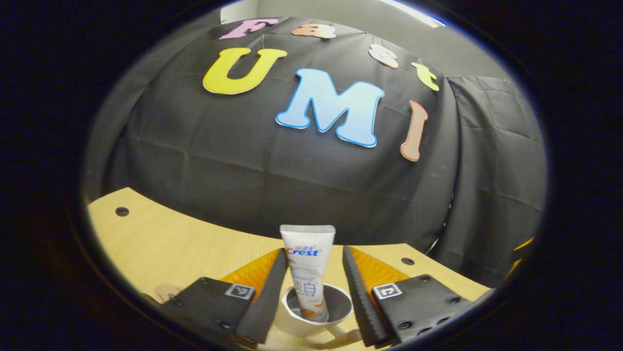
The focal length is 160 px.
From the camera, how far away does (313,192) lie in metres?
0.62

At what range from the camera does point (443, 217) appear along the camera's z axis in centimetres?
85.6

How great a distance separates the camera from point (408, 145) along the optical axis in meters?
0.67

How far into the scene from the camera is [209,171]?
1.686 ft

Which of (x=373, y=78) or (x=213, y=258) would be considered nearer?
(x=213, y=258)

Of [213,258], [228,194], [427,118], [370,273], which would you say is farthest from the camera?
[427,118]

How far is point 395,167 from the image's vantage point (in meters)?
0.69

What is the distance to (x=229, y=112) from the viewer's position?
1.629ft

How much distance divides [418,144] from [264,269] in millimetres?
900

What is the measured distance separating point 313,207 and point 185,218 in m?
0.49

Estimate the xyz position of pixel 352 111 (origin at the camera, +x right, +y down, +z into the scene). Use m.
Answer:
(0.168, -0.331, 0.601)

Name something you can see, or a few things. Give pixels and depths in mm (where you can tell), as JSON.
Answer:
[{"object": "white cup", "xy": [292, 325]}, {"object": "round coaster", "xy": [164, 292]}, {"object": "wooden desktop", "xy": [161, 248]}, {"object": "white toothpaste tube", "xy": [307, 273], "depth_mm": 109}]

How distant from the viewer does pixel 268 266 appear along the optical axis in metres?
0.09

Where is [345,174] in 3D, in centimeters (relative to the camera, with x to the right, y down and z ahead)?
(13.3, -2.4, 63.6)

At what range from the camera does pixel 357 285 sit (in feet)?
0.23

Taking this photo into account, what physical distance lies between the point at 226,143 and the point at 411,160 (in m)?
0.87

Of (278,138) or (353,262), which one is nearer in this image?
(353,262)

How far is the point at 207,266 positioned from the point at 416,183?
0.97 m
